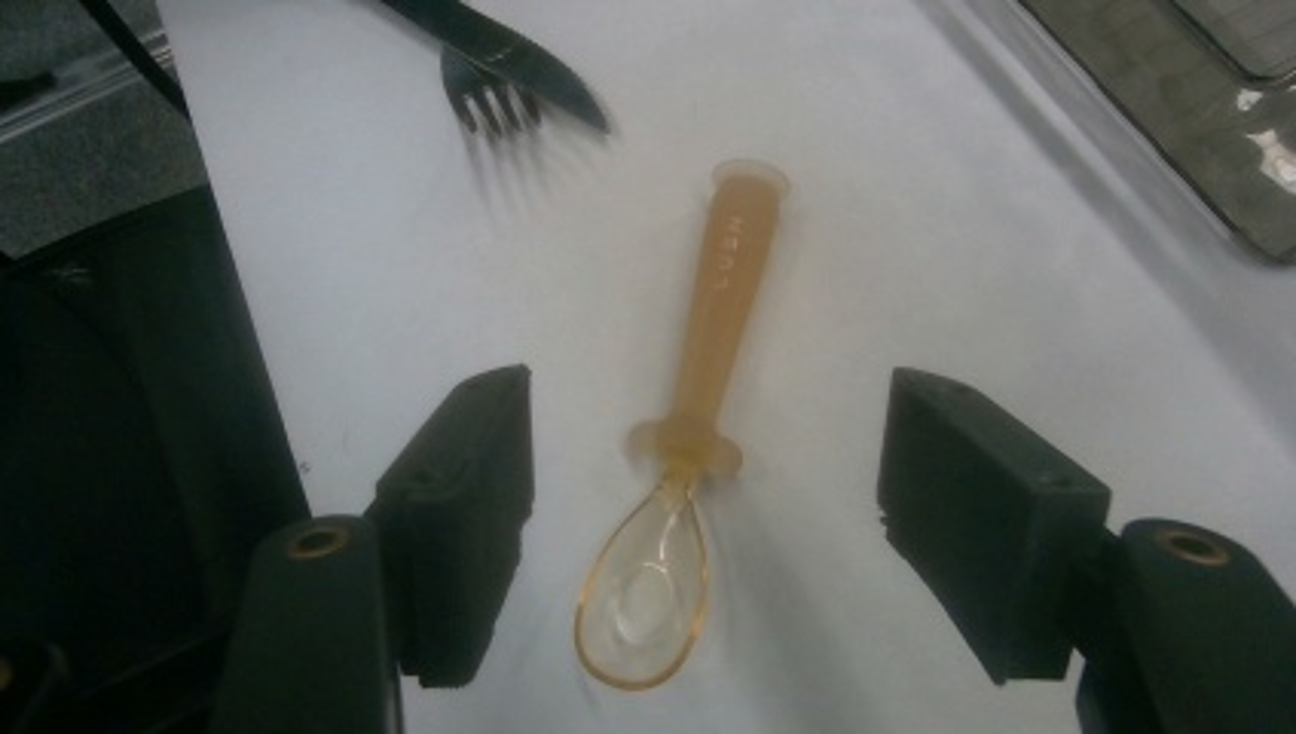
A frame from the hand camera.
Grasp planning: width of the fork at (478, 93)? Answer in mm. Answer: I'd say 20 millimetres.
